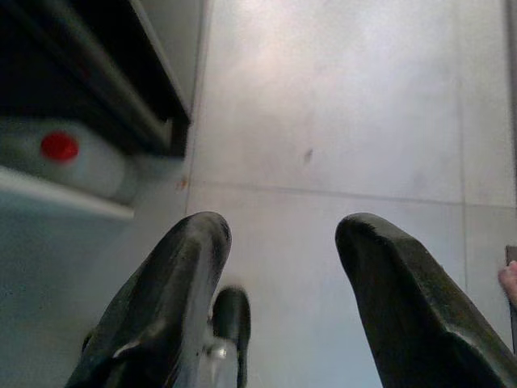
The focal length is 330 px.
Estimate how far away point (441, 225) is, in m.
0.676
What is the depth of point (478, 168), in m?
0.696
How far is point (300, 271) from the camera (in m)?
0.657
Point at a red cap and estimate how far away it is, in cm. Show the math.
Position in the image: (60, 147)
Opposite edges: (59, 132), (59, 162)
Span in the image = 162 - 132 = 30 px
Real span ~ 4.3 cm
Depth = focal length * real span / span in the image = 330 * 4.3 / 30 = 47.3 cm
